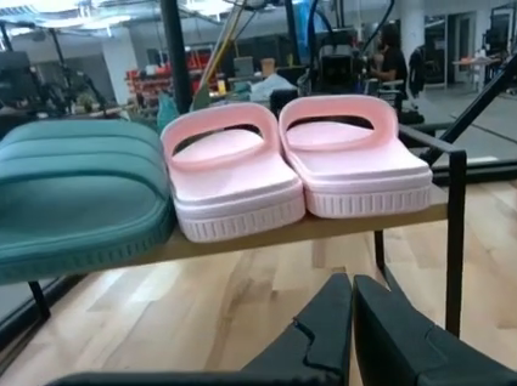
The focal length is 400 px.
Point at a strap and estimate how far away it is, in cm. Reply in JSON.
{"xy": [364, 107], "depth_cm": 31.5}
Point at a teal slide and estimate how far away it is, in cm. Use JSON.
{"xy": [72, 211], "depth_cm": 24.3}
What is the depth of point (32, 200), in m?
0.241
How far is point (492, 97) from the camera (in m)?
0.733
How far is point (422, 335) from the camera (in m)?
0.070
